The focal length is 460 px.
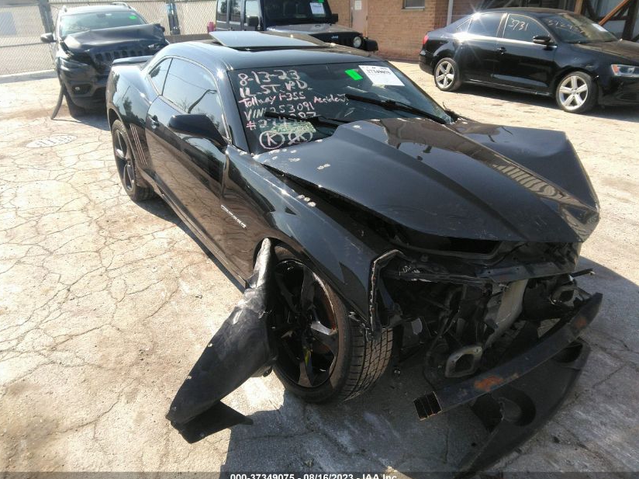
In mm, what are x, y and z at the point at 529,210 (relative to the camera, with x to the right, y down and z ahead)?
(933, -127, 2034)

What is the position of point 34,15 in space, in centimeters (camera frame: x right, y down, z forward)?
(-948, -746, 1517)

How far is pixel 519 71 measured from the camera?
8.05 metres

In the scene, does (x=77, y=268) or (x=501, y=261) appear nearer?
(x=501, y=261)

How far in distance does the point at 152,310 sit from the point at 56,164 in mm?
3813

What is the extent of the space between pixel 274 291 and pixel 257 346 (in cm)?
34

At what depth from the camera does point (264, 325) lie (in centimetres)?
212

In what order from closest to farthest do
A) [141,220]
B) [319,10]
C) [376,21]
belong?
1. [141,220]
2. [319,10]
3. [376,21]

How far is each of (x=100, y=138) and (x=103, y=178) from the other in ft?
6.38

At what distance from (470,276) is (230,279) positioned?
211cm

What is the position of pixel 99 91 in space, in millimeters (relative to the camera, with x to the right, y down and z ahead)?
(-3694, -2488, 7663)

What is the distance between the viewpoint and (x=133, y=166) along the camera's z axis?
176 inches

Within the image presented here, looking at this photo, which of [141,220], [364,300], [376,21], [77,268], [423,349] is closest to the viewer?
[364,300]

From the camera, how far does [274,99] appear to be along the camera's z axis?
2837 mm

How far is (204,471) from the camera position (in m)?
2.09

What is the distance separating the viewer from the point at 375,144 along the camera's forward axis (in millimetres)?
2446

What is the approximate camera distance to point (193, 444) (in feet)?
7.34

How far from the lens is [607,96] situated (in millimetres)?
7121

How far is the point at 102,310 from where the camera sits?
3.17 metres

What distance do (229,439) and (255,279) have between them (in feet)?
2.61

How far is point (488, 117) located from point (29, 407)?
7.12 m

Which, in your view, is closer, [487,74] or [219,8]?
[487,74]
